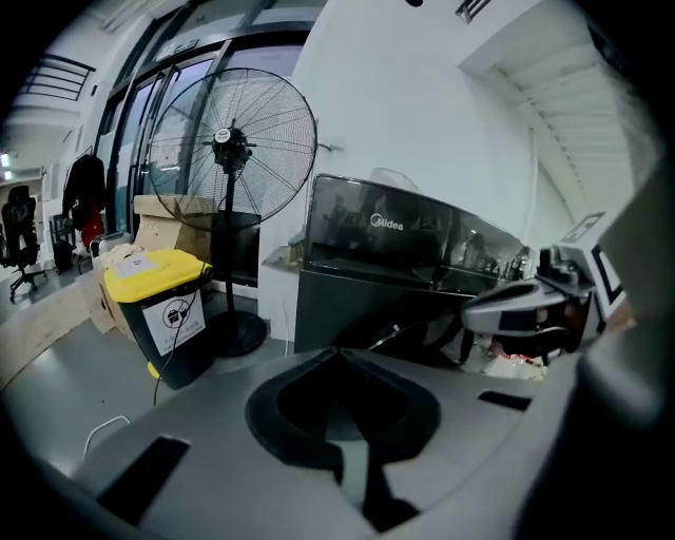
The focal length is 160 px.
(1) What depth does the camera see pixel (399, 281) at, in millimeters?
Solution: Approx. 229 mm.
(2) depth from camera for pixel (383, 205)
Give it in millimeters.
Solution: Approx. 198 mm.
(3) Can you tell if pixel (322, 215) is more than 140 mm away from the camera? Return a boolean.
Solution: True
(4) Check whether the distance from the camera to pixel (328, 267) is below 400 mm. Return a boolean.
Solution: True
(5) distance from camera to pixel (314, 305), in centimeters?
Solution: Approx. 24.1 cm.
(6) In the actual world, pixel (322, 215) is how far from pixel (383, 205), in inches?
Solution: Approx. 3.2 in.
